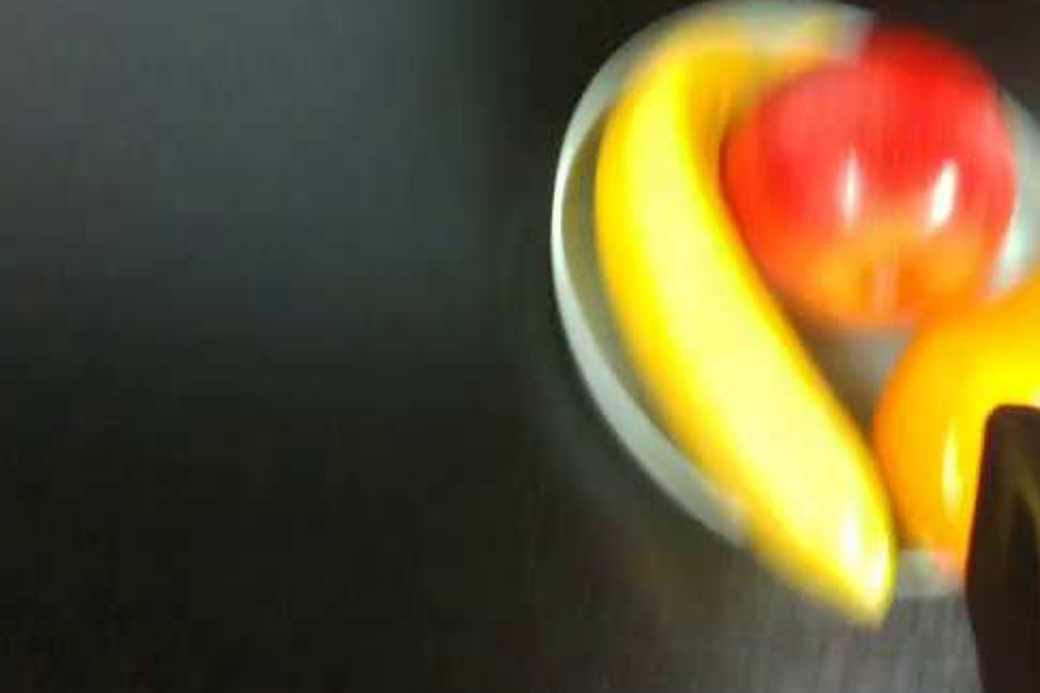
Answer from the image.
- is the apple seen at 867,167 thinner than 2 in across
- no
